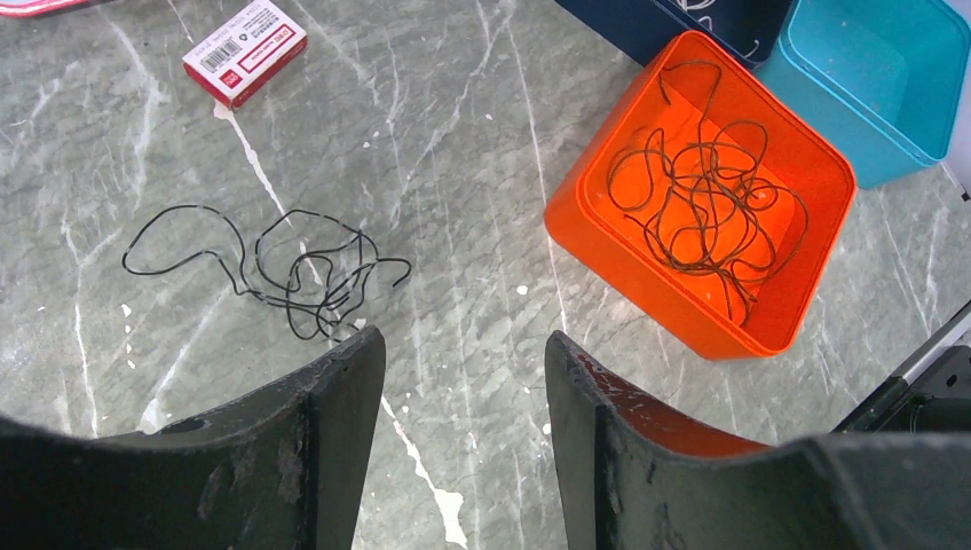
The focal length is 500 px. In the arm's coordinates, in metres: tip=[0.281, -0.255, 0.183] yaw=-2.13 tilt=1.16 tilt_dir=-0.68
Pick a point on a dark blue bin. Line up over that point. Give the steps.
Dark blue bin: pixel (638, 23)
Going straight down, the gripper lands at: (396, 372)
Error right in the image ≈ 0.167 m
Error up in the image ≈ 0.272 m
Image right, in the arm's axes = (cos(yaw), sin(yaw)) = (cos(-2.13), sin(-2.13)) = (-0.531, -0.848)
Image up, in the arm's axes = (-sin(yaw), cos(yaw)) = (0.848, -0.531)
Move = error right × image right + error up × image up = 0.167 × (-0.531, -0.848) + 0.272 × (0.848, -0.531) = (0.142, -0.286) m
Target = tip + move = (0.281, -0.255) + (0.142, -0.286) = (0.423, -0.541) m
Length of the move = √(0.142² + (-0.286)²) = 0.319 m
Lined up before moving (within 0.02 m)? 0.319 ≥ 0.02, so no
